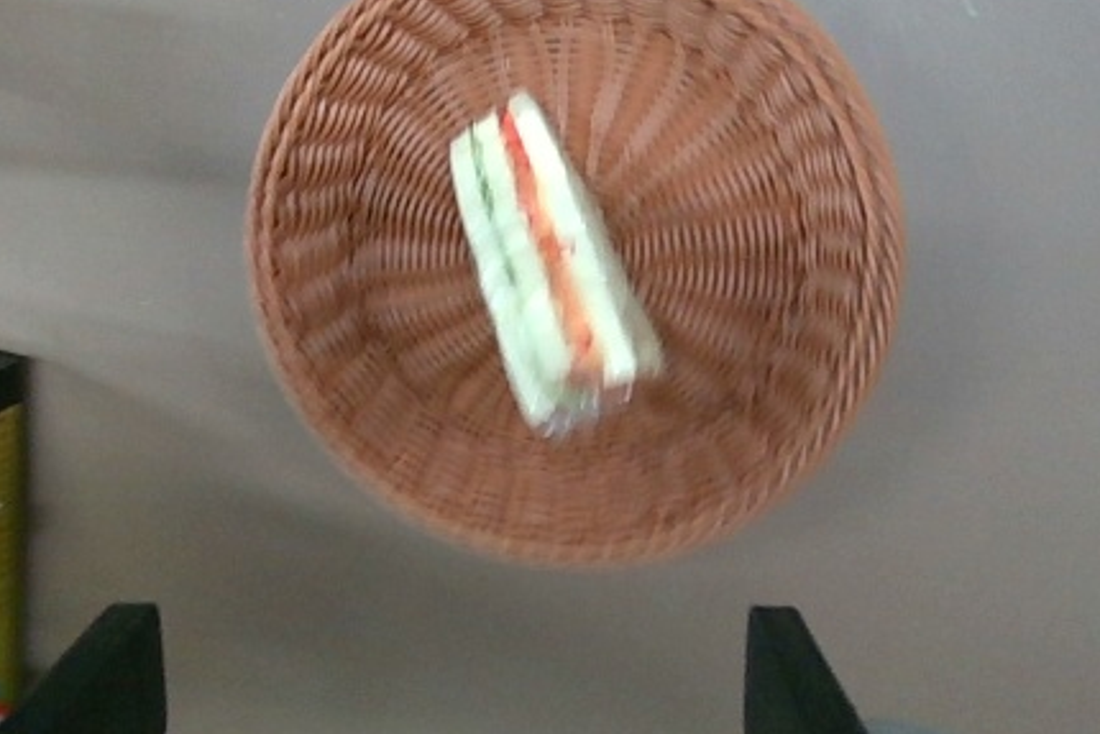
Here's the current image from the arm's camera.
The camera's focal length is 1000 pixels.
quick q: the sandwich or the round reddish-brown wicker basket at [720, 129], which is smaller in real life?
1. the round reddish-brown wicker basket
2. the sandwich
2
To get to the round reddish-brown wicker basket at [720, 129], what vertical direction in the photo does the sandwich need to move in?
1. up
2. down
1
Move the round reddish-brown wicker basket at [720, 129], not the camera: which way, horizontally, gets it centred in the image?
1. right
2. left
2
